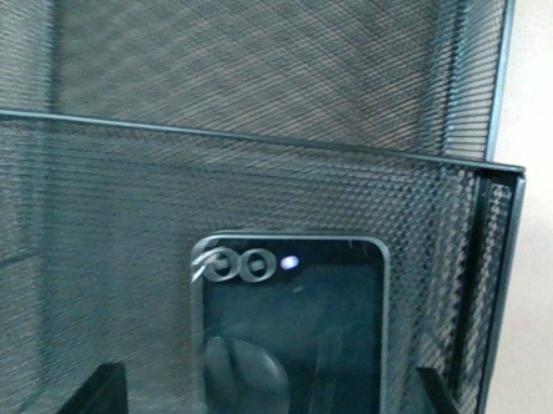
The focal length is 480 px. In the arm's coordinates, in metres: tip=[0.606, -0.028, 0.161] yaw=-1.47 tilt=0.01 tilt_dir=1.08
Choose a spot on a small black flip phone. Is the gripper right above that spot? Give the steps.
Small black flip phone: pixel (290, 338)
Spot straight below the gripper: (276, 352)
Offset right in the image: about 0.006 m
Offset up in the image: about 0.005 m
Image right, in the arm's axes = (cos(yaw), sin(yaw)) = (cos(-1.47), sin(-1.47)) = (0.101, -0.995)
Image up, in the arm's axes = (-sin(yaw), cos(yaw)) = (0.995, 0.101)
Move = offset right * image right + offset up * image up = 0.006 * (0.101, -0.995) + 0.005 * (0.995, 0.101) = (0.006, -0.005) m
Goal = tip + move = (0.606, -0.028) + (0.006, -0.005) = (0.612, -0.033) m
Distance to move = sqrt(0.006^2 + (-0.005)^2) = 0.008 m
Lined up (within 0.02 m)? 0.008 < 0.02, so yes
